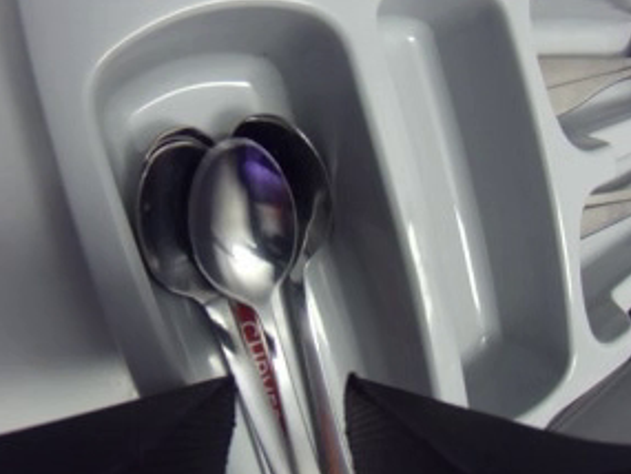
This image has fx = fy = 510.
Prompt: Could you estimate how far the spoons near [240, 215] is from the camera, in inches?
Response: 4.2 in.

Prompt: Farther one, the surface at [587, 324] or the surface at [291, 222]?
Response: The surface at [587, 324].

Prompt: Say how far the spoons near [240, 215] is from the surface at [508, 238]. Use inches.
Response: 3.4 in.

